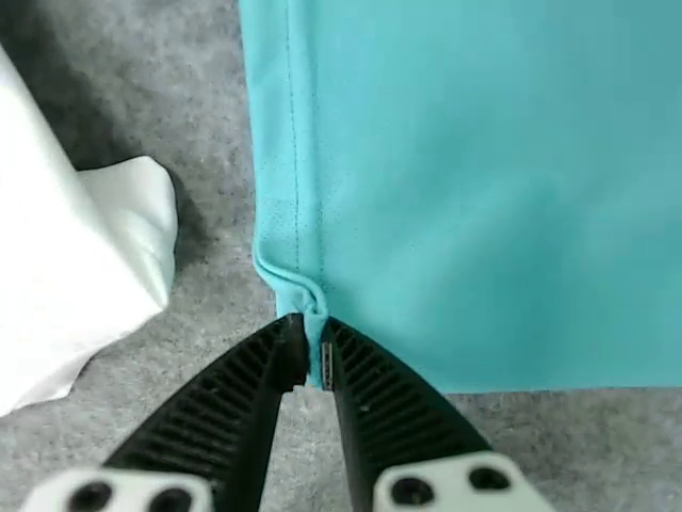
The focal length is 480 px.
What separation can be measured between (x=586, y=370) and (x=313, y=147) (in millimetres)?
128

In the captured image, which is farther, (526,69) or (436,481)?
(526,69)

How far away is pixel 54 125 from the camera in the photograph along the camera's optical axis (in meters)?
0.149

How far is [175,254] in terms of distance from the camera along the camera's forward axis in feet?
0.544

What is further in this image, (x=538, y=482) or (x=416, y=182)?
(x=538, y=482)

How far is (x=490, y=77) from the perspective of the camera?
14.0 cm

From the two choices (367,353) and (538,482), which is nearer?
(367,353)

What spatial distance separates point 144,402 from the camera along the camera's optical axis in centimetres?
18.9

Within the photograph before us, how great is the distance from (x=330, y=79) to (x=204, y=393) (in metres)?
0.092

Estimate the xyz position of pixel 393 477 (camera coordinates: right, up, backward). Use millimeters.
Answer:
(10, -34, -74)

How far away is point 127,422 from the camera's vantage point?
193 mm

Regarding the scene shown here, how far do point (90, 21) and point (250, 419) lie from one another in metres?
0.119

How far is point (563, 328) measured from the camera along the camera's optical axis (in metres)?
0.171

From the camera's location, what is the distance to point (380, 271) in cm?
16.1

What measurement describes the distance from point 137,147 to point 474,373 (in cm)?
13.9

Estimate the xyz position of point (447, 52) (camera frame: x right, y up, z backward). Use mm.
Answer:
(34, 56, -138)

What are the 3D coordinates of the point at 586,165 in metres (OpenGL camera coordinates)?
(0.079, 0.026, -0.149)

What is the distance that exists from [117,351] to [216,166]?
0.080 m

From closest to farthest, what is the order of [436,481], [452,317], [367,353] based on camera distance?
[436,481] < [367,353] < [452,317]

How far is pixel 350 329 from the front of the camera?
0.126 meters

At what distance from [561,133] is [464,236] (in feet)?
0.136

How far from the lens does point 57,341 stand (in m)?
0.141

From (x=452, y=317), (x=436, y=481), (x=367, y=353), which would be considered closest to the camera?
(x=436, y=481)
